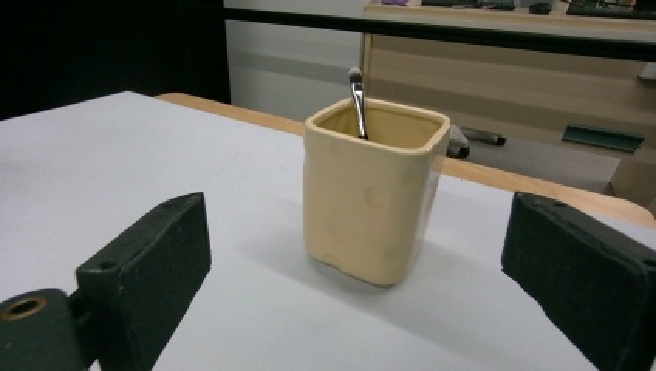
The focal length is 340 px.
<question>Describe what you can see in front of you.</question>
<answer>A cream-coloured, square-sided container with a small brush standing in it sits on a white surface between two dark gripper fingers. Behind it are a wooden table edge, a dark horizontal bar and a desk with some dark items on top.</answer>
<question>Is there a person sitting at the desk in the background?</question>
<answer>No, nobody is visible.</answer>
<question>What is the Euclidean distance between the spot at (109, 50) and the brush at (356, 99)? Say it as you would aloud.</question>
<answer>One thousand three hundred ten millimetres.</answer>
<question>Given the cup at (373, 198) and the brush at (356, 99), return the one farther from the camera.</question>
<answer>The brush.</answer>
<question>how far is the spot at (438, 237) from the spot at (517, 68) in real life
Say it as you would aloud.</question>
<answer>One thousand one hundred fifty-one millimetres.</answer>
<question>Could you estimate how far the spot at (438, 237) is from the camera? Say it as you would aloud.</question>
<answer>Two hundred ninety millimetres.</answer>
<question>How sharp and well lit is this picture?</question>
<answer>The picture is fairly dim and slightly soft, but the main objects are still easy to make out.</answer>
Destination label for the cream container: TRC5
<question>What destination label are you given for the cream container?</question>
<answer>TRC5</answer>
